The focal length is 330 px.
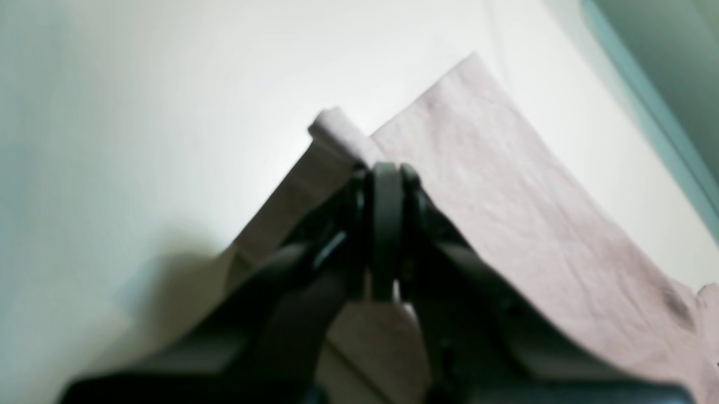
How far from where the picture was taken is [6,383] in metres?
0.14

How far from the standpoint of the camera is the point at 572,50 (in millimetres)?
433

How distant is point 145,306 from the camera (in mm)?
170

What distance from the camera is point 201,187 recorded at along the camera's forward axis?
0.20 m

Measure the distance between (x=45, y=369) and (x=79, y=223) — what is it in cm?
6.7

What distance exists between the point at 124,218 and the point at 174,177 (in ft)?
0.11

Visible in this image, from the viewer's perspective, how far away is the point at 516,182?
307mm

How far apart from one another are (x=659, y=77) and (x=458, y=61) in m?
0.42

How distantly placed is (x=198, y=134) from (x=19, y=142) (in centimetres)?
8.1

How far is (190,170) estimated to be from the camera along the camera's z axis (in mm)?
199

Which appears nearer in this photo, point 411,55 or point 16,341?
point 16,341

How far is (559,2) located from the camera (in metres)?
0.46

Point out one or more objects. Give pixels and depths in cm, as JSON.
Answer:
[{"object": "t-shirt", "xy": [526, 226], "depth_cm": 29.7}]

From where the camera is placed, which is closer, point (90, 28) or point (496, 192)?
point (90, 28)

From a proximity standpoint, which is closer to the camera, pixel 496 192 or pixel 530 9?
pixel 496 192

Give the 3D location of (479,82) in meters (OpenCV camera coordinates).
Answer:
(0.122, -0.122, 0.330)

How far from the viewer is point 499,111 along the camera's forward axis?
12.95 inches

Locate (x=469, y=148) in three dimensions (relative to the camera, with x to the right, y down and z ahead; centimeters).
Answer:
(10.1, -4.8, 29.7)
